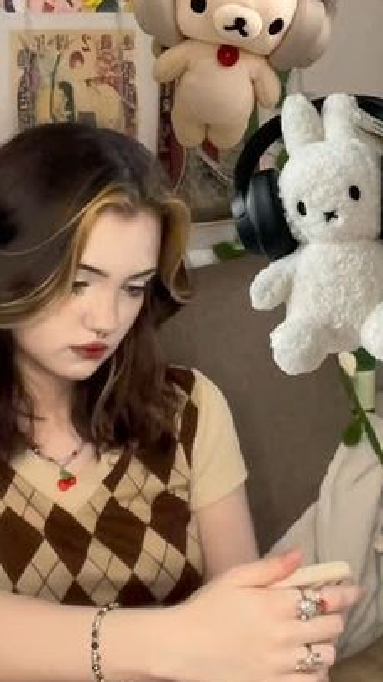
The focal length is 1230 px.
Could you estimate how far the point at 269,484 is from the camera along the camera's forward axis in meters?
1.52

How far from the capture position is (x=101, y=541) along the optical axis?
1203 millimetres

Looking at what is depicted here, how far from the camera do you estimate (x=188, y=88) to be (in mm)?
1336

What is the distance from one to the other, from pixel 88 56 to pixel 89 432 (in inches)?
20.4

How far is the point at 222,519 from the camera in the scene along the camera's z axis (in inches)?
49.9

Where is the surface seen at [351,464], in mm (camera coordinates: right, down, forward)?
(208, 160, 1597)

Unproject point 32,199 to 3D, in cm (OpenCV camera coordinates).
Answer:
(-14, -13, 109)

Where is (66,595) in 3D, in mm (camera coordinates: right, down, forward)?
(-121, 245, 1184)

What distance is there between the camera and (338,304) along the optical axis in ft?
3.24

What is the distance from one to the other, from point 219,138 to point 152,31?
0.49ft

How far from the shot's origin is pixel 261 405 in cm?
153

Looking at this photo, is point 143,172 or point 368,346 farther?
point 143,172

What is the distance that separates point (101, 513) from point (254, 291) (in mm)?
304

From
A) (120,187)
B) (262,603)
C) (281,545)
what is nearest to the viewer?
(262,603)

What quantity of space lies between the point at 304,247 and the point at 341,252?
5cm

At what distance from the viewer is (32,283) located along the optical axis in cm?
107

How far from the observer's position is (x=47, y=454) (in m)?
1.21

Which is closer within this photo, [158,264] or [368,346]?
[368,346]

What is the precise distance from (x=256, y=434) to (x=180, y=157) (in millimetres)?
395

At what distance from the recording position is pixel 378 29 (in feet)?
6.36

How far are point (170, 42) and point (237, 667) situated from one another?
70cm

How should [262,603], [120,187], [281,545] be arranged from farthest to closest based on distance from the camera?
[281,545]
[120,187]
[262,603]
